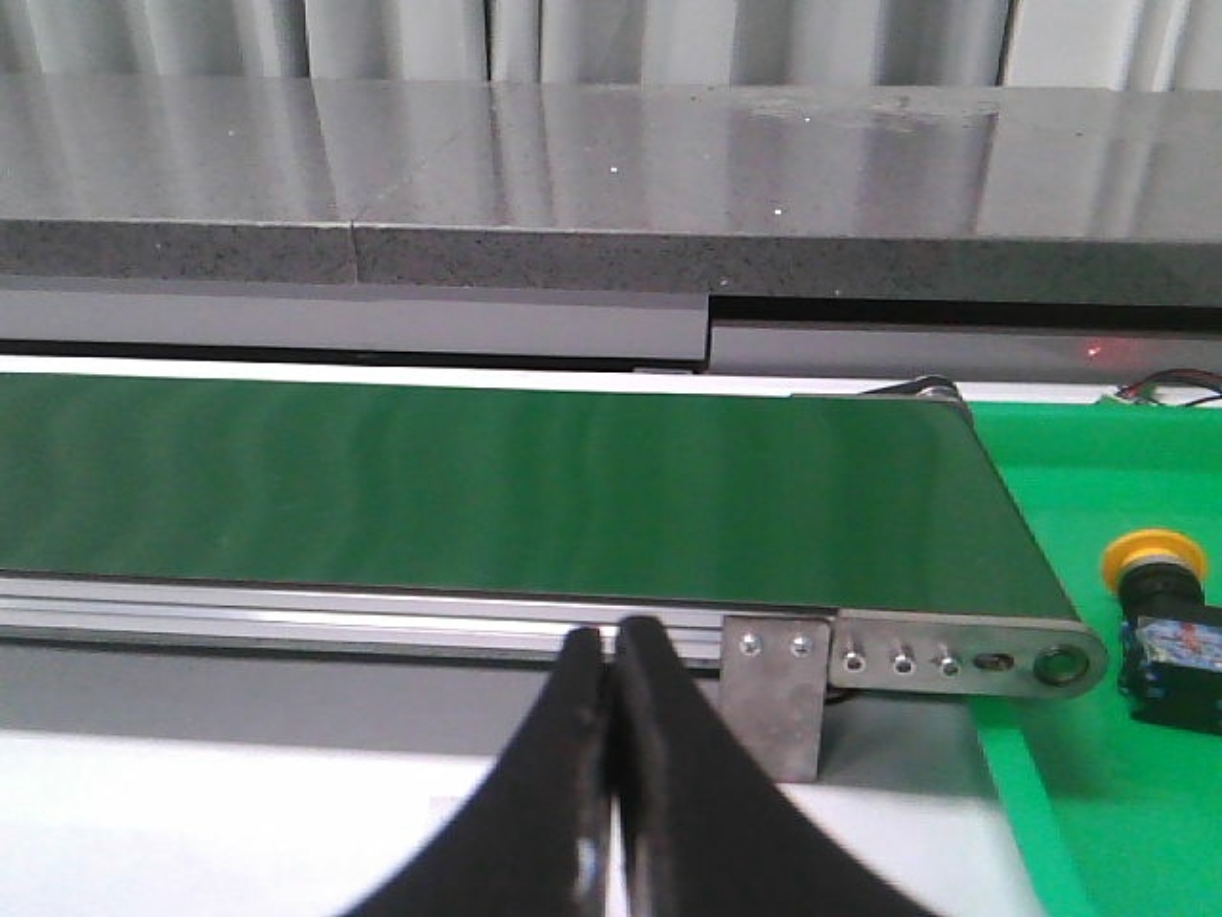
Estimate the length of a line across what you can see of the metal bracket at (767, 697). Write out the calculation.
True size ≈ 3.2 cm
Opposite edges: (720, 695), (823, 701)
Size in the image = √((823 − 720)² + (701 − 695)²) = 103 px
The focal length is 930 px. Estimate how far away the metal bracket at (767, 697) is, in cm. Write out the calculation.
Depth = focal length × true size ÷ size in the image = 930 × 3.2 ÷ 103 = 28.9 cm
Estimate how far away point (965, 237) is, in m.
0.525
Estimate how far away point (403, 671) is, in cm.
36.6
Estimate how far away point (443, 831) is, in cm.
7.2
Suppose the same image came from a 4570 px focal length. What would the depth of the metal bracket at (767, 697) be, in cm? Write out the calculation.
Depth = focal length × true size ÷ size in the image = 4570 × 3.2 ÷ 103 = 142.0 cm
